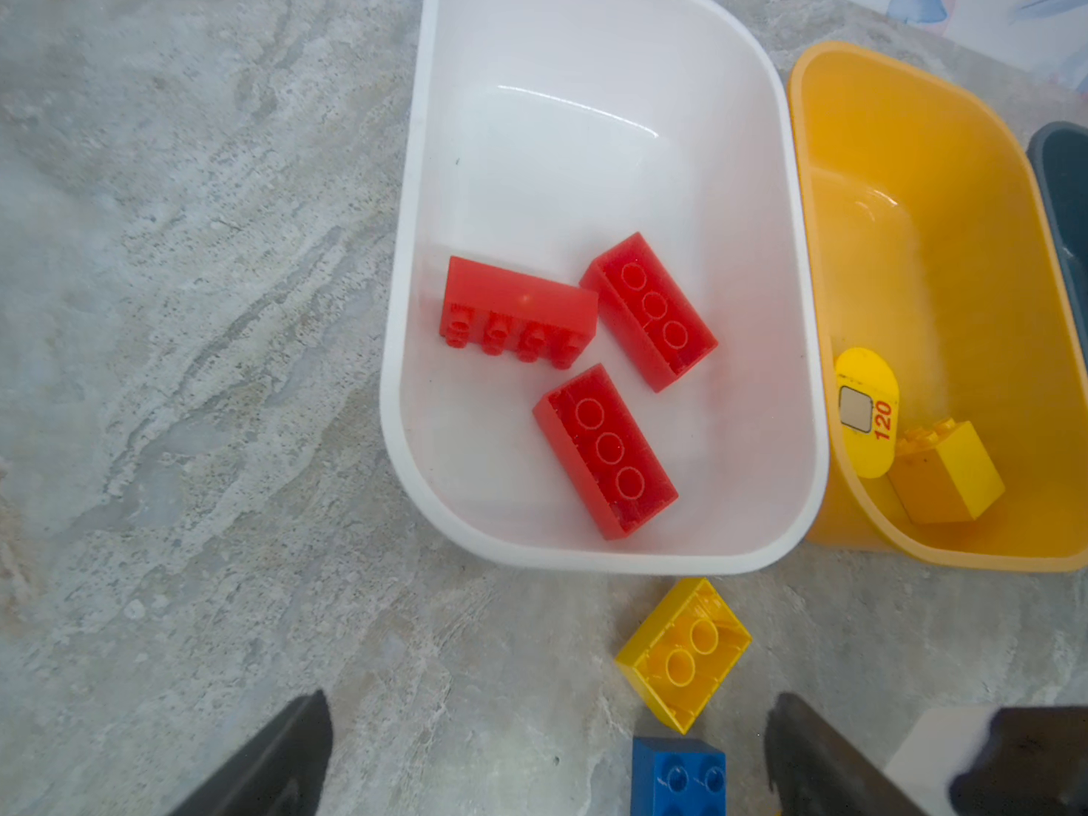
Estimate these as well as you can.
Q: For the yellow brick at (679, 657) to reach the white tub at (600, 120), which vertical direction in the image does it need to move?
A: Up
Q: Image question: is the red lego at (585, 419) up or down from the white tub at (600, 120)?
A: Down
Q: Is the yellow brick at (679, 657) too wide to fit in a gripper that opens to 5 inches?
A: No
